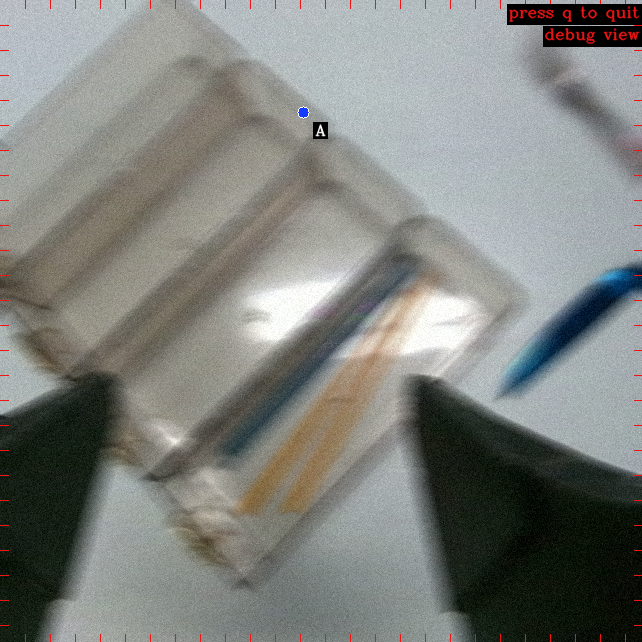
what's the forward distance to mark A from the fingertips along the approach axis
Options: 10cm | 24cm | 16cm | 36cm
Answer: 24cm
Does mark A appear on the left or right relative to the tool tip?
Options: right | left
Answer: right
